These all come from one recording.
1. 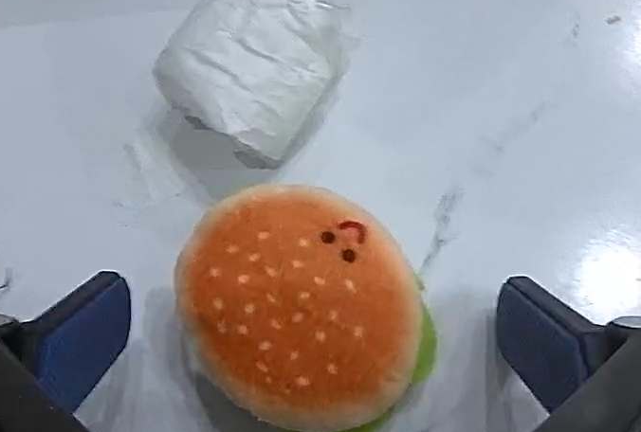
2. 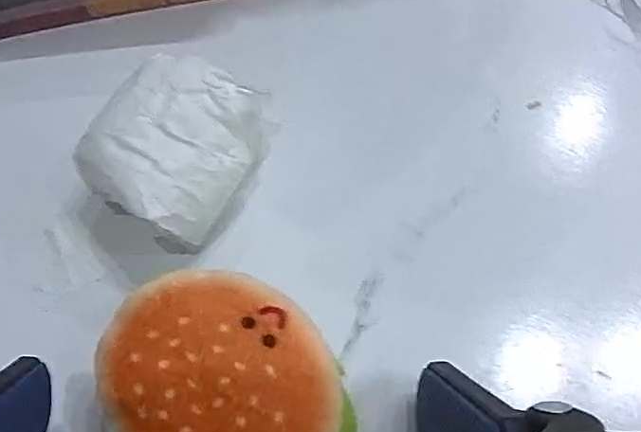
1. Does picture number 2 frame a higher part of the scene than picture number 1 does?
yes
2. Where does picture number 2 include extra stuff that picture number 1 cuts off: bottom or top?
top
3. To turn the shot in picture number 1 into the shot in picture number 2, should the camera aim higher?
yes
